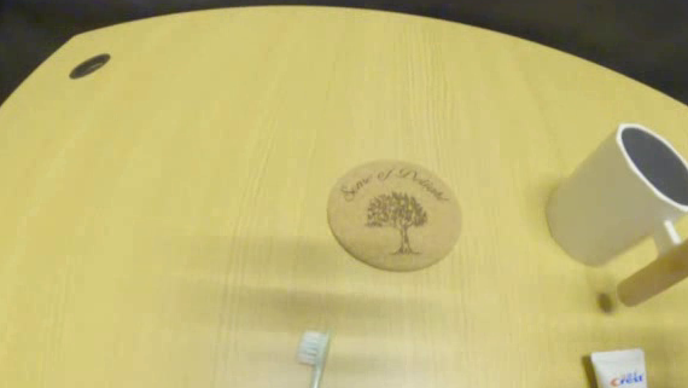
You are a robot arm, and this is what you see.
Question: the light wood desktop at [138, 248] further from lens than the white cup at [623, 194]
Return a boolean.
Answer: true

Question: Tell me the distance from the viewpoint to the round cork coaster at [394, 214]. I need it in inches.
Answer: 10.6

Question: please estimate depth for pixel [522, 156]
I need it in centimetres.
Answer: 32.7

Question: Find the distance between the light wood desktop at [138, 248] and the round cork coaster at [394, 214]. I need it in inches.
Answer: 7.3

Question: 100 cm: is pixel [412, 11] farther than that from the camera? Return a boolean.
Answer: false

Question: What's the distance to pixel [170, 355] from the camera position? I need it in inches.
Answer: 8.0

